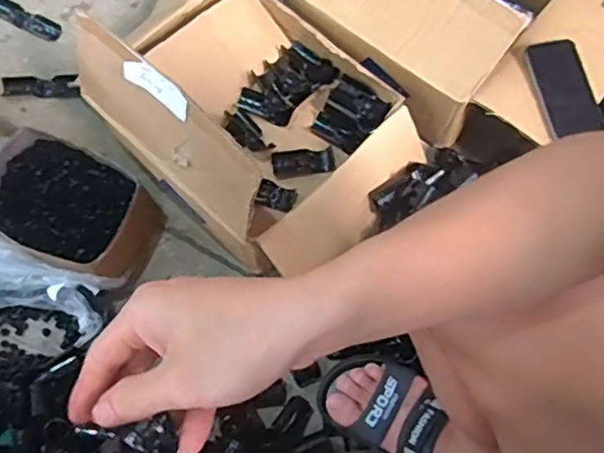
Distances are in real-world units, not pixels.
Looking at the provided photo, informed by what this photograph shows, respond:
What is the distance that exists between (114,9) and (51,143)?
284 millimetres

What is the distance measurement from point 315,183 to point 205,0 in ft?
1.034

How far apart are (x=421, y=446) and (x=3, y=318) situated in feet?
1.842

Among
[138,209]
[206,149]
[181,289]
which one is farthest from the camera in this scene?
[138,209]

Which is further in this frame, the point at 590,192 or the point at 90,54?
the point at 90,54

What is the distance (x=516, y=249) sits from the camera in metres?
0.340

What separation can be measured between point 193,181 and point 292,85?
0.214 m

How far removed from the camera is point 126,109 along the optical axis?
74.0cm

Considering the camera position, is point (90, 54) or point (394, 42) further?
point (394, 42)

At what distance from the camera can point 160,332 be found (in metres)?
0.317

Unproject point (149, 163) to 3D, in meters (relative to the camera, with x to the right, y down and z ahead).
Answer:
(-0.193, -0.080, 0.779)

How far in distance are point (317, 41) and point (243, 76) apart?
114 millimetres

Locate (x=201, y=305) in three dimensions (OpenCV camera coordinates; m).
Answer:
(-0.051, 0.040, 0.313)

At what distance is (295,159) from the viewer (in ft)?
2.684

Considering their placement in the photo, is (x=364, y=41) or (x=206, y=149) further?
(x=364, y=41)

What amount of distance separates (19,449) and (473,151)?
71.3cm

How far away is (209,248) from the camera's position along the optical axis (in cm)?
87.1

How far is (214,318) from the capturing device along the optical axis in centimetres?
30.8

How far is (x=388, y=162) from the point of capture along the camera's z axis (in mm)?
810

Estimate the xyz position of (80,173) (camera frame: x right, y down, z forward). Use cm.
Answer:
(-30.7, -7.3, 85.2)

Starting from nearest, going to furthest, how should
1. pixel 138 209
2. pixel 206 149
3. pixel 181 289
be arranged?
pixel 181 289
pixel 206 149
pixel 138 209

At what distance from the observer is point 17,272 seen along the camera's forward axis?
2.513 feet

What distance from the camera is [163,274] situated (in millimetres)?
877
